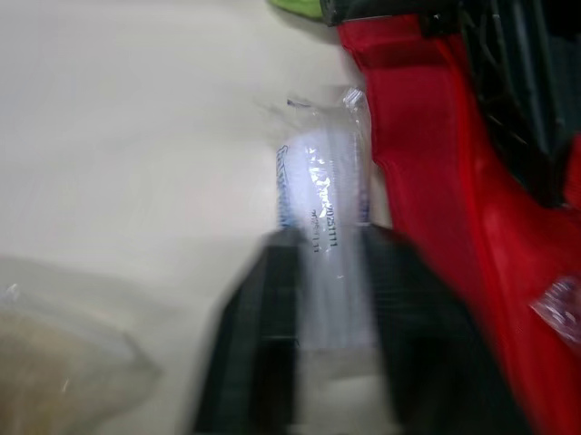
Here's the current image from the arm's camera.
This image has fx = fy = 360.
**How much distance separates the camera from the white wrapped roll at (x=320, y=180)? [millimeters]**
111 mm

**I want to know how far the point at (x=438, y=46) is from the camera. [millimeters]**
133 mm

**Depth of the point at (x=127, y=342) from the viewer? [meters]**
0.098 m

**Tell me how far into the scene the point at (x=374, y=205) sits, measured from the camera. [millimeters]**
120 mm

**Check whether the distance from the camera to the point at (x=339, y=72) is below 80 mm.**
no

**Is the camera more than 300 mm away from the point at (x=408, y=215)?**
no

